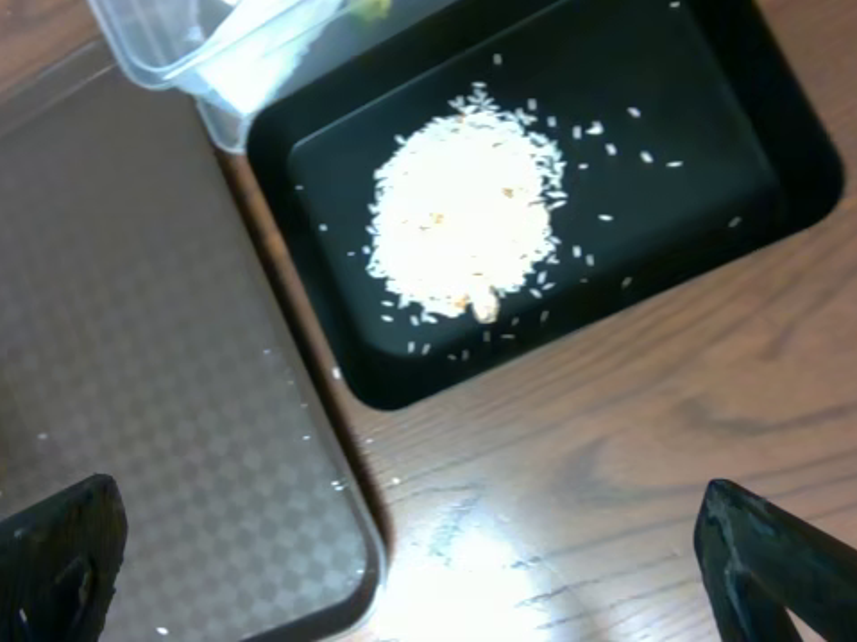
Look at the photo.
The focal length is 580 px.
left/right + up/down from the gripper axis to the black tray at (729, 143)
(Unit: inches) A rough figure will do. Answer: Move 7in to the right and 1in up.
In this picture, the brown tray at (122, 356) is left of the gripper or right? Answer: I'm going with left.
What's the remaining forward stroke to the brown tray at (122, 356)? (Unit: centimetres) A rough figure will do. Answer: Still 27cm.
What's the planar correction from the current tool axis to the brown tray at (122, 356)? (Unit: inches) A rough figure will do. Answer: The gripper should go 7in to the left and 4in down.
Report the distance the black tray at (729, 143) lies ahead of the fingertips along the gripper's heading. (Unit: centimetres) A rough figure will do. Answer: Still 26cm.
